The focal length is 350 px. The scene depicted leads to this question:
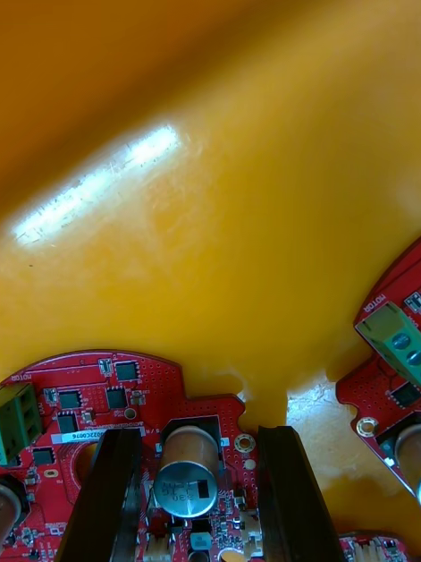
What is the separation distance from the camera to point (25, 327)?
9.5 cm

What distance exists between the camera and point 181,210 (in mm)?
85

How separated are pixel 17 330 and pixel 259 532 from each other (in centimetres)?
9.3

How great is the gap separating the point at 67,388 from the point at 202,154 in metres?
0.07

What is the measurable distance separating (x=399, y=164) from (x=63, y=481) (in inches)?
4.96

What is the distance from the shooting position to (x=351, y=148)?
0.08 meters

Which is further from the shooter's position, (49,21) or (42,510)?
(42,510)

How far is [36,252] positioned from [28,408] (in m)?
0.04

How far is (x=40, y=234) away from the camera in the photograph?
8.7 centimetres

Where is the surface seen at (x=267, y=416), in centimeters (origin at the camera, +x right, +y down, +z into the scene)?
(1.7, 3.9, 10.3)

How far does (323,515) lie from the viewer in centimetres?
7.3

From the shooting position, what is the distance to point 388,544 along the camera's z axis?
10.8cm

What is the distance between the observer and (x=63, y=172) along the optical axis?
82mm

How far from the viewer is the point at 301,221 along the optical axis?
85mm

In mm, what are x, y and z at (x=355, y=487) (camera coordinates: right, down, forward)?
(45, 65, 112)

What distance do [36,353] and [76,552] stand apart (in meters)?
0.05

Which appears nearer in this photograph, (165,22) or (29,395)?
(165,22)

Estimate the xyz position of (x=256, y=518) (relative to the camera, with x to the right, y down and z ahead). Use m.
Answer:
(0.014, 0.072, 0.107)

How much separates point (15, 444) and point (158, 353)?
43mm

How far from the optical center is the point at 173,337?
96mm

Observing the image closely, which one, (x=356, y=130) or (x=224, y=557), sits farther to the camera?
(x=224, y=557)
